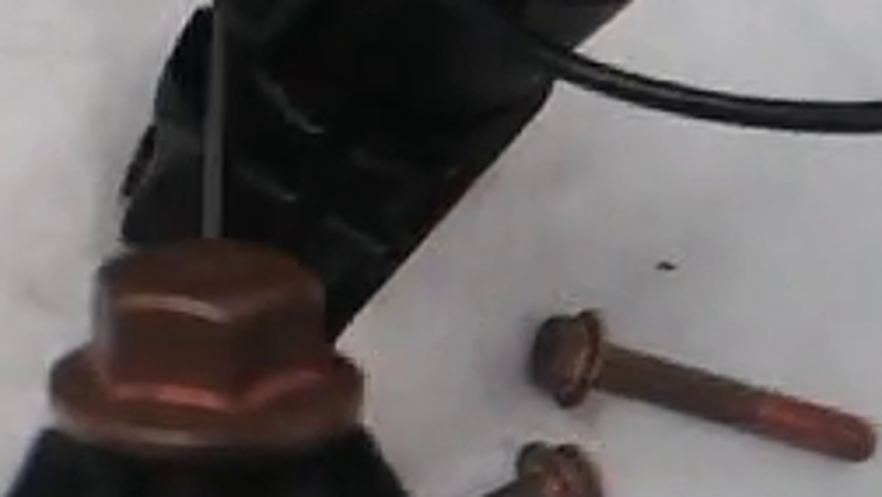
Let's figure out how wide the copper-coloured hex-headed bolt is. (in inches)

0.7 inches

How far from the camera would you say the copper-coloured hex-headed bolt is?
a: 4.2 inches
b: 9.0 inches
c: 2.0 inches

a

